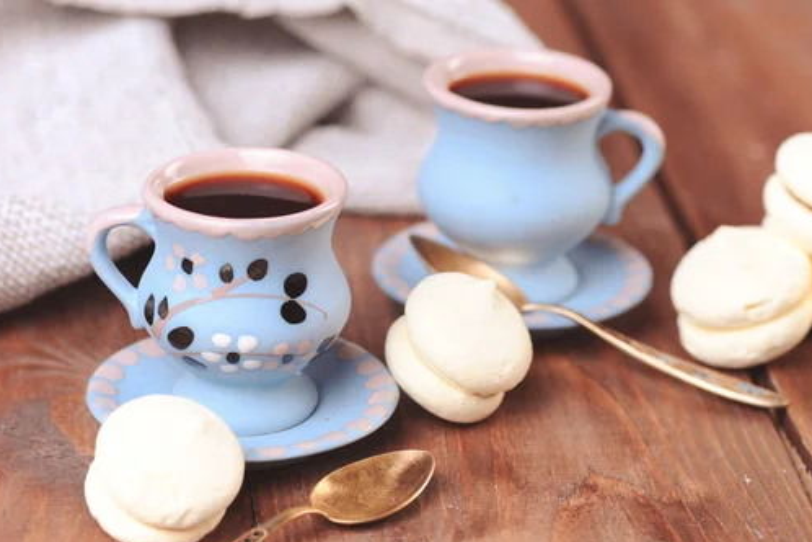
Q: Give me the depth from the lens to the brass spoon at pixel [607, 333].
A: Approx. 763mm
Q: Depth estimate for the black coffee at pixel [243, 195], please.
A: Approx. 688mm
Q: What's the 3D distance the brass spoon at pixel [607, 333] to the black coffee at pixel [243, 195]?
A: Approx. 161mm
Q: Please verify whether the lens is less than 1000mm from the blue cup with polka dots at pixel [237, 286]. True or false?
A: True
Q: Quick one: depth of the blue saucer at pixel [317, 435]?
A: Approx. 684mm
